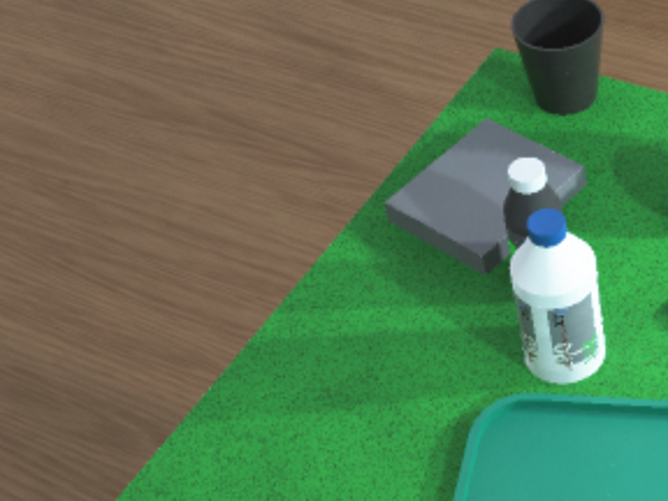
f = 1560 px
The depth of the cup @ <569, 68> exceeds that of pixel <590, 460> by 25 cm.
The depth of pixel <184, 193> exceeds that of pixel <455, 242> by 120 cm.
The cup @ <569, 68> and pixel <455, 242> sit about 21 cm from each other.
